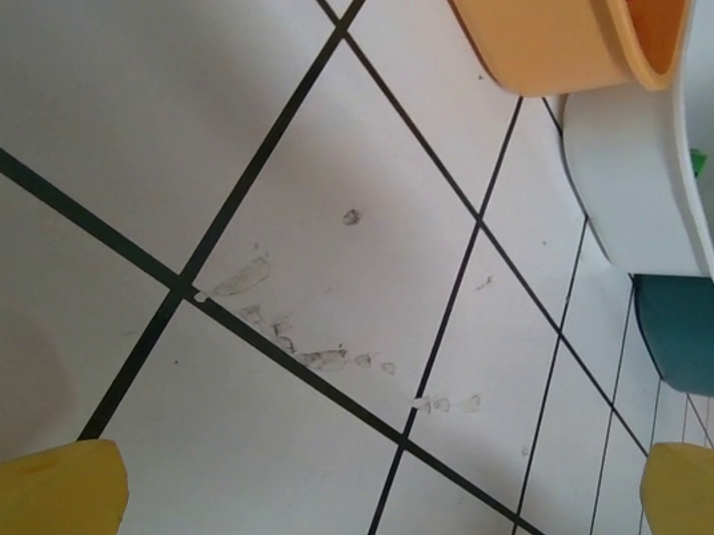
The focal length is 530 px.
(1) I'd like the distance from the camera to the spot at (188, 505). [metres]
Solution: 0.126 metres
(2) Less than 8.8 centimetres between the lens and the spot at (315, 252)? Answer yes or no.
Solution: no
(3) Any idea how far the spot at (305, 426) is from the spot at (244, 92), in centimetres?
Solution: 9.5 centimetres
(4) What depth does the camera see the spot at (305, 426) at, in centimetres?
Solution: 15.3 centimetres
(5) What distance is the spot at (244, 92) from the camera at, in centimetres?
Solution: 14.3 centimetres
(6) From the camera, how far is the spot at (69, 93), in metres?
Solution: 0.112 metres
